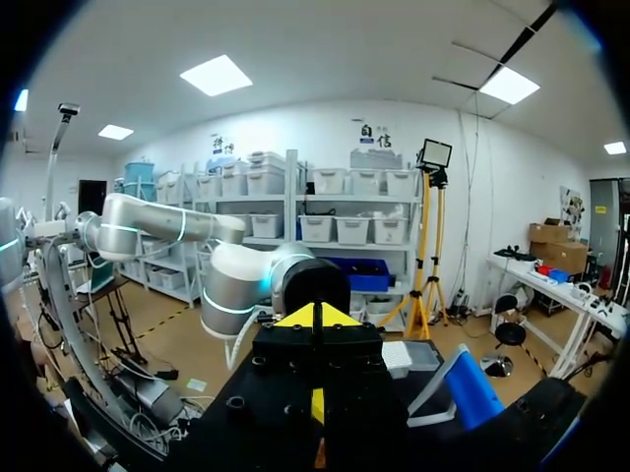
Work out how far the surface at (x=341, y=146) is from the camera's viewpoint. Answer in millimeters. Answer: 2251mm
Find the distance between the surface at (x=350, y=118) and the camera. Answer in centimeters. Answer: 220.1cm
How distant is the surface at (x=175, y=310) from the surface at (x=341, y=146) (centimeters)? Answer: 289.1cm
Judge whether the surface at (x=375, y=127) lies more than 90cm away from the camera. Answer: yep
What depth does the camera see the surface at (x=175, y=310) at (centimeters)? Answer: 204.1cm
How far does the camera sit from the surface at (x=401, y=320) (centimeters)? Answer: 194.0cm
